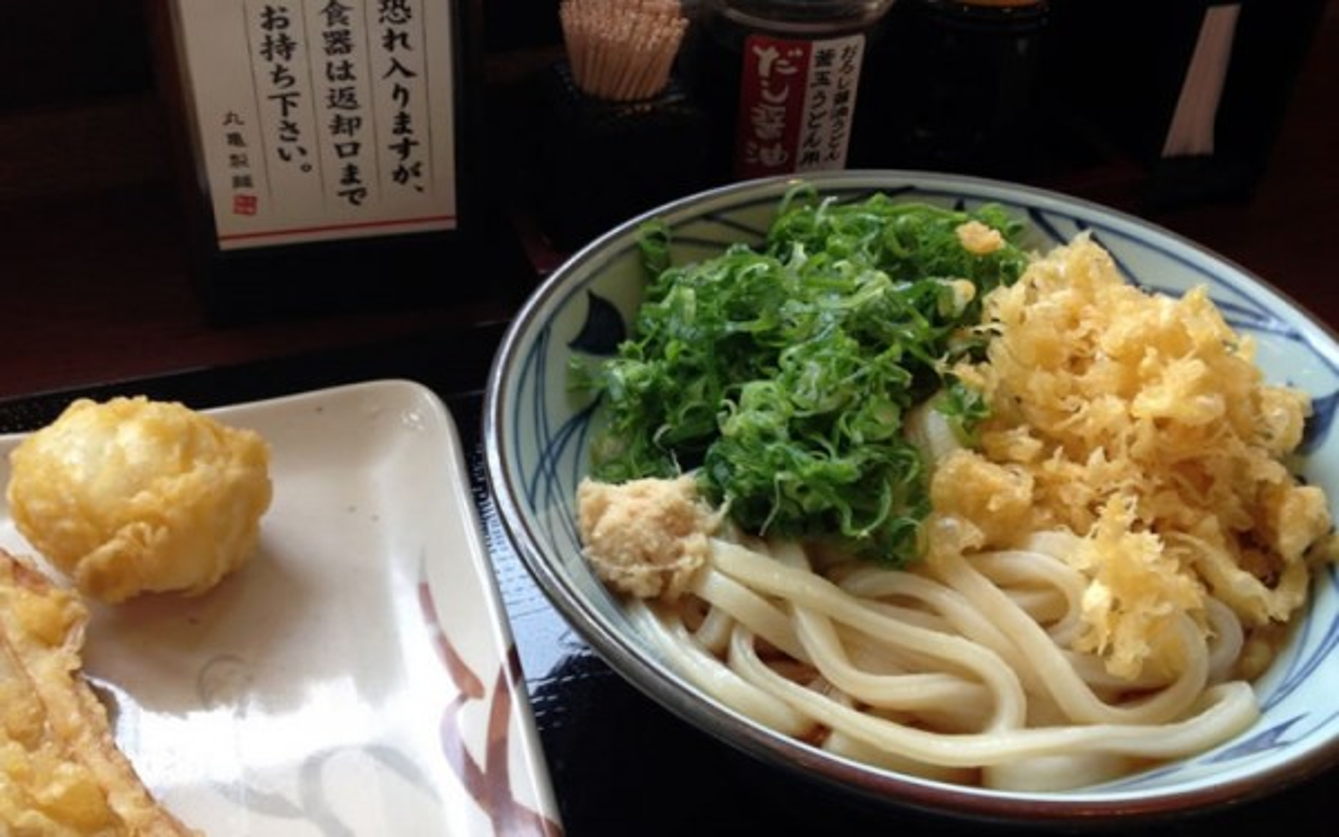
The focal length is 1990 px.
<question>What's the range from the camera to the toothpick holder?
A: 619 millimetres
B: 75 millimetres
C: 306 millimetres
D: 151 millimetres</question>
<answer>A</answer>
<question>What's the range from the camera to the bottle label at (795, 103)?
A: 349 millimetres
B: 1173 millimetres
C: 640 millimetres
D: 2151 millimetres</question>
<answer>C</answer>
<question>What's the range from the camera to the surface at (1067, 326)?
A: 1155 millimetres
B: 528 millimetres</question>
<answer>B</answer>
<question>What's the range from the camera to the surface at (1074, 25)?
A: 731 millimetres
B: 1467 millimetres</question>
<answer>A</answer>
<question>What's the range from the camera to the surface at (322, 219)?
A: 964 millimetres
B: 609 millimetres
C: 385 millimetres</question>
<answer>B</answer>
